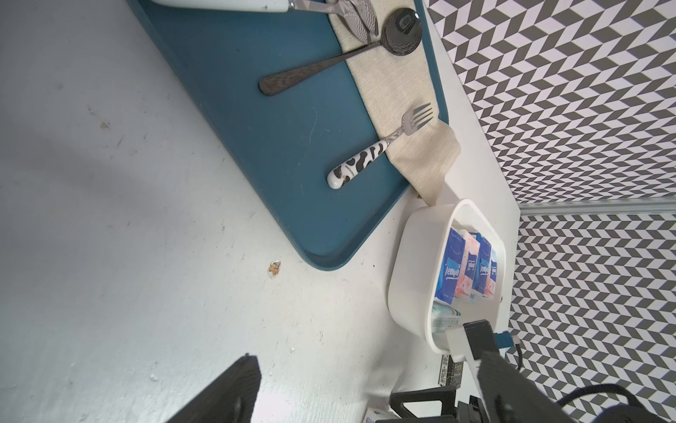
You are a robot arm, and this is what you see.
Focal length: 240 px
claw tip to the beige cloth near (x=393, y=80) distance = 27.1 cm
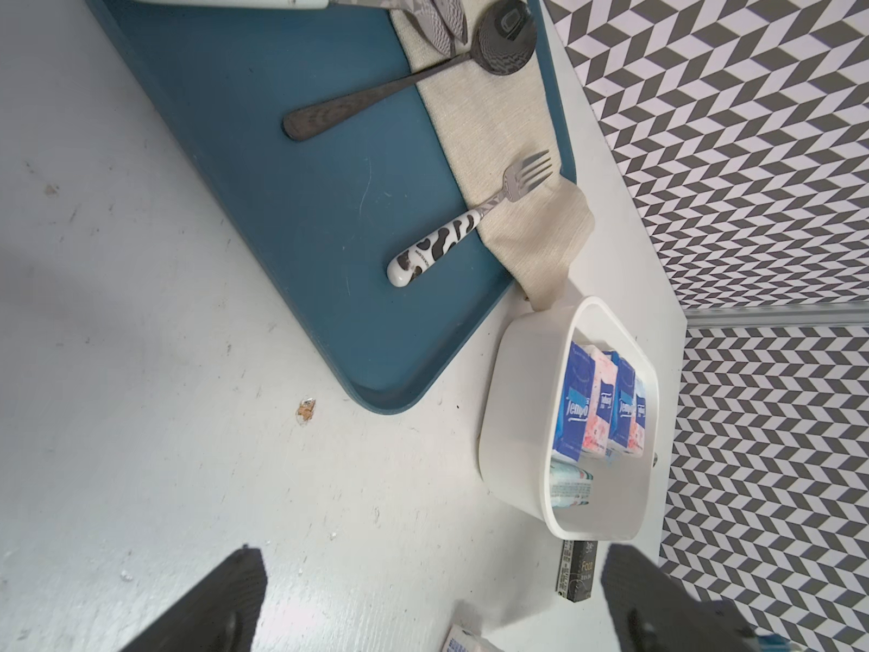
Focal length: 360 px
claw tip to the white storage box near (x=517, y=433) distance = 17.2 cm
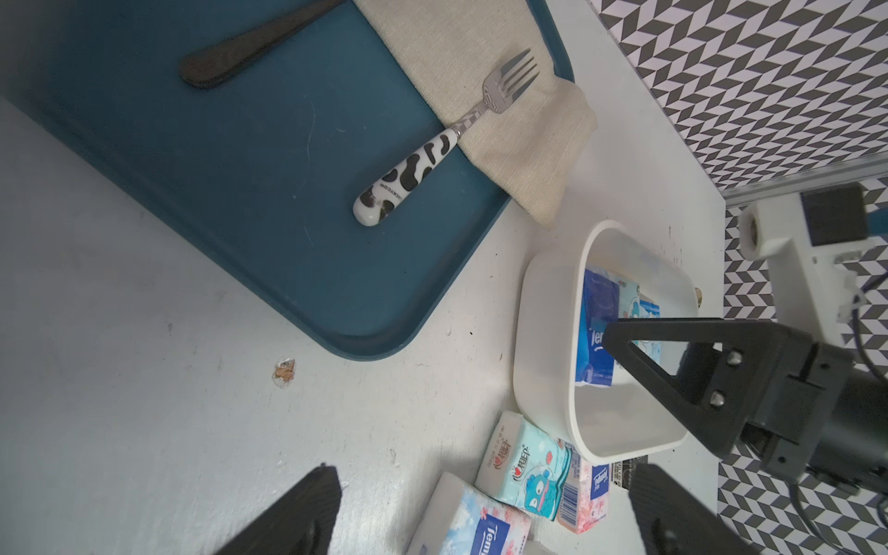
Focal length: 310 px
claw tip to the fork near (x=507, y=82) distance = 24.4 cm
